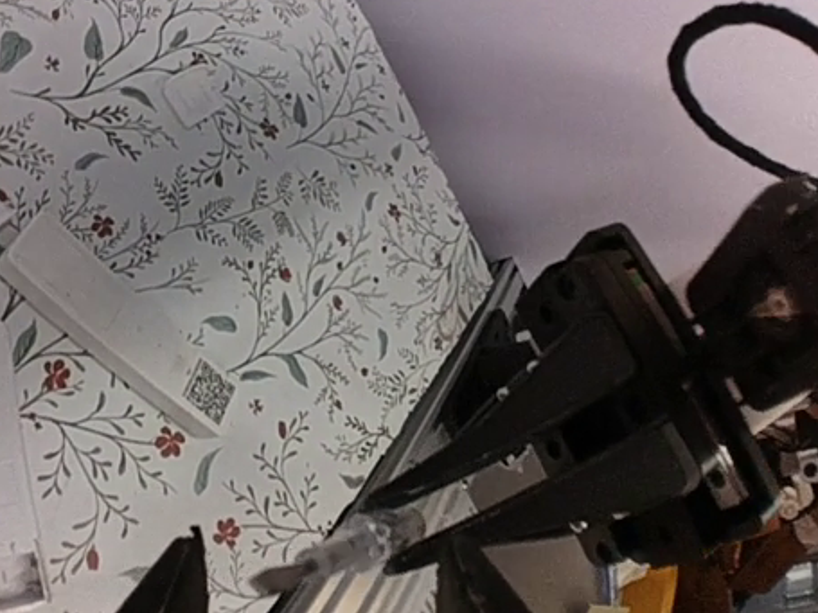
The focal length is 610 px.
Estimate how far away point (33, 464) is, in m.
0.249
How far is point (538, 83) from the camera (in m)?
0.646
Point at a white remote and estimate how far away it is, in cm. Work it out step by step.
Position in the image: (119, 324)
Opposite edges: (97, 359), (150, 297)
Size in pixels = sqrt((150 - 97)^2 + (359 - 297)^2) = 82 px
Real size: about 4.1 cm
Depth = focal length * real size / size in pixels = 610 * 4.1 / 82 = 30.5 cm
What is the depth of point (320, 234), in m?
0.472
